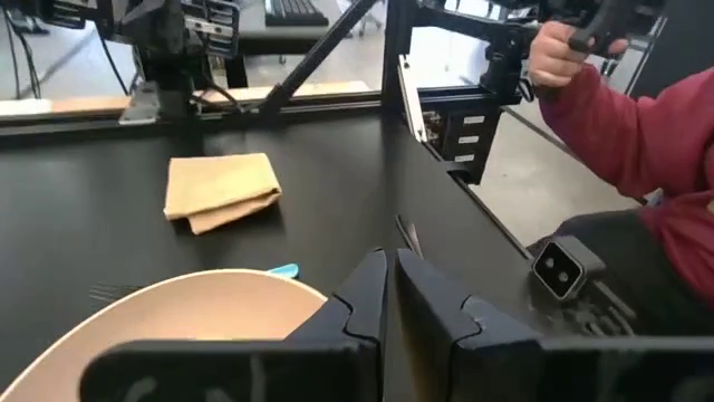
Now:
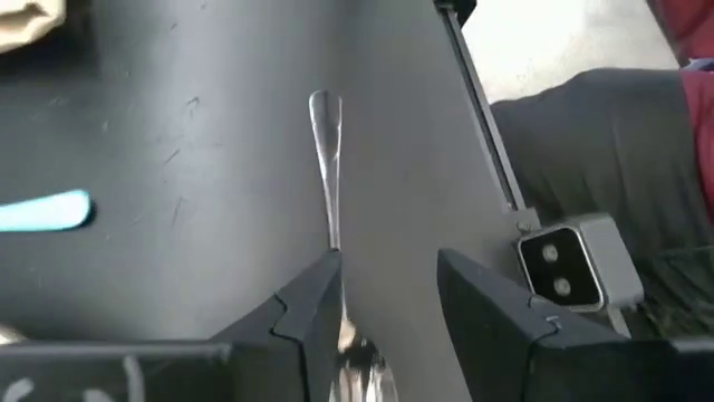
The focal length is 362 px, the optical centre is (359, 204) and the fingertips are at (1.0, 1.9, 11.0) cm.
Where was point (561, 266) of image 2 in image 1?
[558, 266]
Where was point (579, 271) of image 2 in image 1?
[567, 263]
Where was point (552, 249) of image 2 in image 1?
[550, 260]
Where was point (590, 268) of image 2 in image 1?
[573, 260]
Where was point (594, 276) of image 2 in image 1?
[577, 263]
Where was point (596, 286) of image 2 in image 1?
[579, 268]
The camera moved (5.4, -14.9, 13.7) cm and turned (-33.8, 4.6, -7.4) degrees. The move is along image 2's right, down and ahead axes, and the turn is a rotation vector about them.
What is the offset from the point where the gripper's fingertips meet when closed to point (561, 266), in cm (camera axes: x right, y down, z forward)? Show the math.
Same point in image 1: (558, 266)
Lens distortion: small
With the camera's turn undone = (558, 266) rotated by (33.8, -4.6, 7.4) degrees = (536, 70)
Shift in y = 70 - 266 = -196 px
Pixels from centre = 70 - 204 = -134 px
Depth = (focal length * move down - pixels from centre * move ahead) / shift = (362 * (-14.9) - (-134) * 13.7) / (-196) = (-5393.8 - (-1835.8)) / (-196) = -3558 / (-196) = 18.2 cm
Right of the camera = (x - centre x) * depth / focal length = (561 - 359) * 18.2 / 362 = 10.2 cm
Down from the camera = (y - centre y) * depth / focal length = (266 - 204) * 18.2 / 362 = 3.1 cm
Offset = (right, down, depth) - fingertips = (10.2, 3.1, 18.2) - (1.0, 1.9, 11.0) = (9.2, 1.2, 7.2) cm
Is that point where the fingertips would close? no
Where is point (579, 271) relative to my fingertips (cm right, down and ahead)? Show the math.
Same point in image 1: (567, 263)
Lens distortion: small
With the camera's turn undone = (567, 263) rotated by (33.8, -4.6, 7.4) degrees = (546, 68)
Shift in y = 68 - 271 = -203 px
Pixels from centre = 68 - 204 = -136 px
Depth = (focal length * move down - pixels from centre * move ahead) / shift = (362 * (-14.9) - (-136) * 13.7) / (-203) = (-5393.8 - (-1863.2)) / (-203) = -3530.6 / (-203) = 17.4 cm
Right of the camera = (x - centre x) * depth / focal length = (579 - 359) * 17.4 / 362 = 10.6 cm
Down from the camera = (y - centre y) * depth / focal length = (271 - 204) * 17.4 / 362 = 3.2 cm
Offset = (right, down, depth) - fingertips = (10.6, 3.2, 17.4) - (1.0, 1.9, 11.0) = (9.6, 1.3, 6.4) cm
Is that point where the fingertips would close? no
